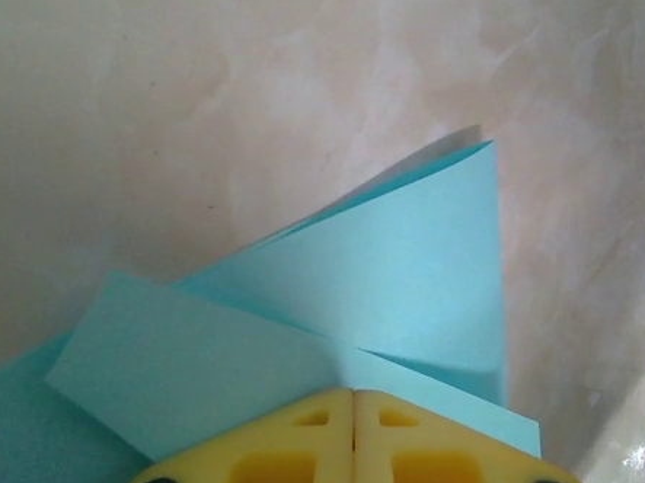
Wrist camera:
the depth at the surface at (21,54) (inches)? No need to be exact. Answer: ~2 in.
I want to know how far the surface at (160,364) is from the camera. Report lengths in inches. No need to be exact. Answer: ~3 in.
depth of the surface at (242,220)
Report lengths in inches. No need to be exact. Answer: ~3 in.
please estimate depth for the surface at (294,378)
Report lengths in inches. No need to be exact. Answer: ~3 in.
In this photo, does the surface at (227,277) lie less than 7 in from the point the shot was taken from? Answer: Yes.
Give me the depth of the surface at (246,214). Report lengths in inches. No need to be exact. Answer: ~3 in.
